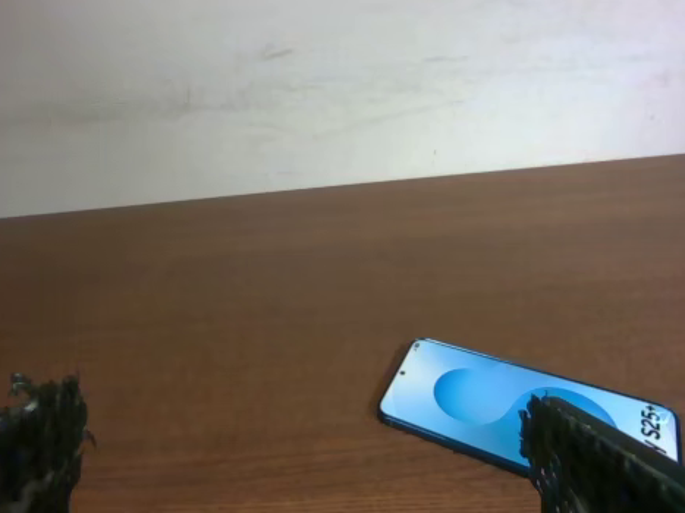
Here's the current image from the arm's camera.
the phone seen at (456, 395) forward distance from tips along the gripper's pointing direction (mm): 162
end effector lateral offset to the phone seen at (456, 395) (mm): right 92
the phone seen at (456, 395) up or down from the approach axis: down
